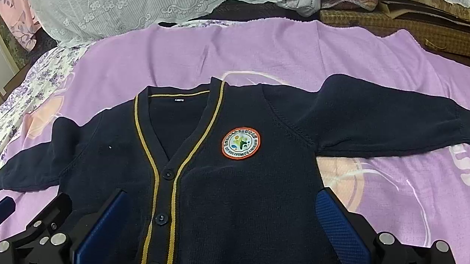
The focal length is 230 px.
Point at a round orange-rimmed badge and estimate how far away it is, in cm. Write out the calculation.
Location: (241, 142)
Endpoints: (221, 143), (260, 143)
Size in the image = 260 − 221 = 39 px
Physical size ≈ 5.0 cm
Depth = focal length × physical size / size in the image = 230 × 5.0 / 39 = 29.5 cm
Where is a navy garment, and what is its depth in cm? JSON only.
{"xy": [223, 256], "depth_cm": 18.8}
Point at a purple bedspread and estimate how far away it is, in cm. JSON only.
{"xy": [385, 191], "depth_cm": 19.5}
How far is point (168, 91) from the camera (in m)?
0.39
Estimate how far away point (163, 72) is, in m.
0.44
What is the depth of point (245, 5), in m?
0.58
